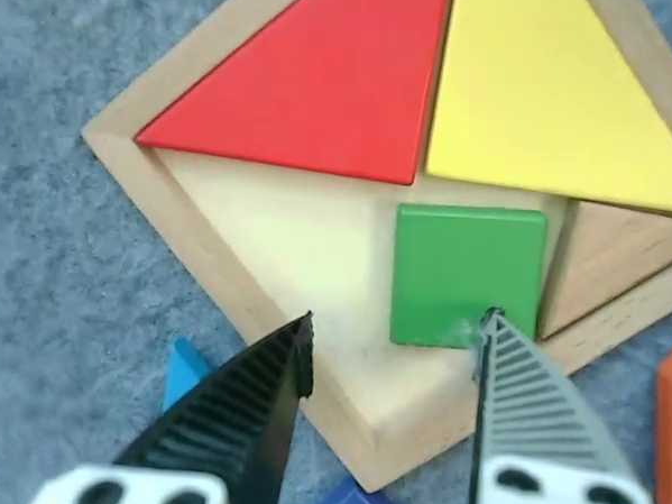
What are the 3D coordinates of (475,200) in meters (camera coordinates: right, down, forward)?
(0.034, -0.012, 0.122)

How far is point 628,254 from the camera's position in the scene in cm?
11.4

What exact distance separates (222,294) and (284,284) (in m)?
0.02

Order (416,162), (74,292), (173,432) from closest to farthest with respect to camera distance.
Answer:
(173,432), (416,162), (74,292)

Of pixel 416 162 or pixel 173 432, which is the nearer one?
pixel 173 432

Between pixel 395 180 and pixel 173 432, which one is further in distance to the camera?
pixel 395 180

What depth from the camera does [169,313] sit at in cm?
13.8

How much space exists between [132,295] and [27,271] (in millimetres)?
30

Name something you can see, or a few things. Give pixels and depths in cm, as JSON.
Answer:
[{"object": "yellow triangle", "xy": [545, 89], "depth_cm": 10.8}, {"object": "green square", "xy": [469, 271], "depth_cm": 11.8}, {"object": "red triangle", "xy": [322, 78], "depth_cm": 11.4}, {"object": "wood-coloured triangle", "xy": [613, 258], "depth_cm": 11.5}]

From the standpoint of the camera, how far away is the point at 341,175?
11.9 cm

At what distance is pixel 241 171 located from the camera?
0.414 ft

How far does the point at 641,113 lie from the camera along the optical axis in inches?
4.24

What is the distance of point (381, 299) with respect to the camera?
0.13 m

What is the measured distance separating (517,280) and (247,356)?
0.06 meters

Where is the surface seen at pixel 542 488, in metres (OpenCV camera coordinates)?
(0.029, 0.034, 0.072)

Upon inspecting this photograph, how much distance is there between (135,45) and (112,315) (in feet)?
0.23

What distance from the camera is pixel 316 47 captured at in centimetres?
11.3

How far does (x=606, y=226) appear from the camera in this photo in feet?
0.37
